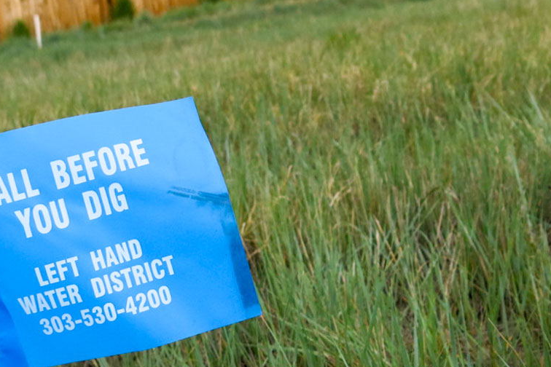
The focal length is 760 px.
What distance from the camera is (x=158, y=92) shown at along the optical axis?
3956 millimetres

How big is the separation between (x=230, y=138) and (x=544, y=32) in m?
2.28

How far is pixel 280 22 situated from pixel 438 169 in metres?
8.99

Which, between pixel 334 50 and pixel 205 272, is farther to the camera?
pixel 334 50

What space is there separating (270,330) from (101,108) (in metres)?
2.78

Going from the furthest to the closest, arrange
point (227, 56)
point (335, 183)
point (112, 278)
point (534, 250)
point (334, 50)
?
point (227, 56) → point (334, 50) → point (335, 183) → point (534, 250) → point (112, 278)

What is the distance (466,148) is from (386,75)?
4.26 ft

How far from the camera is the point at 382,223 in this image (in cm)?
191

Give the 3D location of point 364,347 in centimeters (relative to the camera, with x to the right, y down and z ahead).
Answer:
(13, 24, 113)

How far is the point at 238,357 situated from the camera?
4.69ft

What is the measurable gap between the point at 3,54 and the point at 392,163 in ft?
44.3

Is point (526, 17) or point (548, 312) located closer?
point (548, 312)

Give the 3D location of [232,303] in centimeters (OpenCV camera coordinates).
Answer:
(-6, 18, 113)

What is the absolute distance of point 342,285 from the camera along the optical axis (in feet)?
4.95

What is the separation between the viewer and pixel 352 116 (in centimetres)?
317

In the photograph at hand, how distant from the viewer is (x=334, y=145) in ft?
8.31

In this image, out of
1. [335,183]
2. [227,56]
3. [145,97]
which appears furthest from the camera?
[227,56]

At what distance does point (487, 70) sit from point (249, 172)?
1740 millimetres

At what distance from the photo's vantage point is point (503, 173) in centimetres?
203

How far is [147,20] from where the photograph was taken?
16168mm

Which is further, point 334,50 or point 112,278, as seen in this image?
point 334,50

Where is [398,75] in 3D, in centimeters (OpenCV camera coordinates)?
(57, -50, 351)

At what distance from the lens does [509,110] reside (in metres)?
2.98
